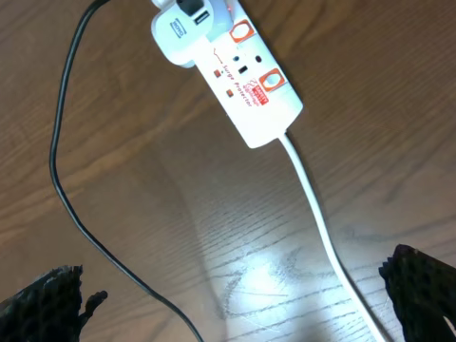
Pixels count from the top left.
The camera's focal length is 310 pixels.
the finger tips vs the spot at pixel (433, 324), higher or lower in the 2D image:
Higher.
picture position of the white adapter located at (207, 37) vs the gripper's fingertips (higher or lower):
Higher.
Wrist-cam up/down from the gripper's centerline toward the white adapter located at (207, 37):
Up.
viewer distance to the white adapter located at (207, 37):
26.3 cm.
